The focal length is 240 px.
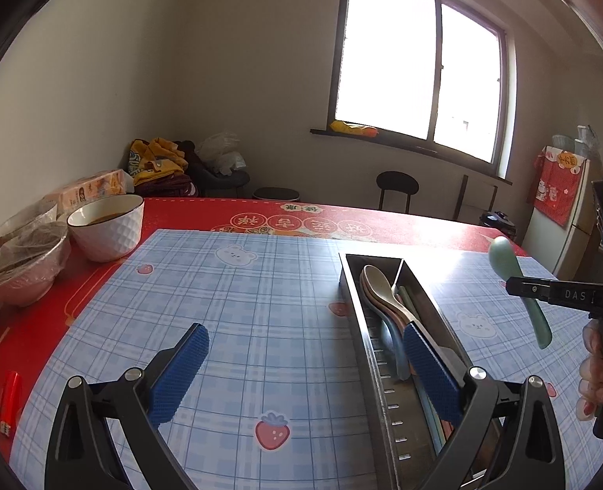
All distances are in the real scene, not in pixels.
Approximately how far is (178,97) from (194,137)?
27.0 centimetres

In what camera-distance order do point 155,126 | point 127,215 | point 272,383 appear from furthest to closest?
point 155,126 > point 127,215 > point 272,383

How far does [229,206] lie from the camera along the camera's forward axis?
54.4cm

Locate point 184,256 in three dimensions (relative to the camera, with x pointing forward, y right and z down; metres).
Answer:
(0.331, -0.175, 0.016)

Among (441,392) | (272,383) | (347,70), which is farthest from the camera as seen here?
(347,70)

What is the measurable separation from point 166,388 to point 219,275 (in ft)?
0.795

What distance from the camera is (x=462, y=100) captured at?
1.197 metres

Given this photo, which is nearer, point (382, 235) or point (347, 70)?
point (382, 235)

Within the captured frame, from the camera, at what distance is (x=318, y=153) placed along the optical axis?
122.0cm

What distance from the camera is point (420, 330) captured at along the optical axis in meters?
0.090

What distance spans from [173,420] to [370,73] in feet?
5.330

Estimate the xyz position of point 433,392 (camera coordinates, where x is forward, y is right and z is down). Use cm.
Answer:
(6.8, 5.0, 5.5)

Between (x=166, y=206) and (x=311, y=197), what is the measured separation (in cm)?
90.1

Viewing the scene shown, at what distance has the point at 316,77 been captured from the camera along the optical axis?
3.449 ft

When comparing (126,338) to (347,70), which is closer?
(126,338)

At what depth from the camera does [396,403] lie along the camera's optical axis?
0.156 meters

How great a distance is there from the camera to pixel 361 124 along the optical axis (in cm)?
126.5

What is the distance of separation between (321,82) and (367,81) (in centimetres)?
33.1

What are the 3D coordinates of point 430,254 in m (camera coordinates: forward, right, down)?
(0.418, 0.247, 0.017)

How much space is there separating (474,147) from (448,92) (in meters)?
0.454

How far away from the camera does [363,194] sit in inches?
52.14

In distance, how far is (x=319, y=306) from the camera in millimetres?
267

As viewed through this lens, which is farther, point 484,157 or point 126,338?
point 484,157
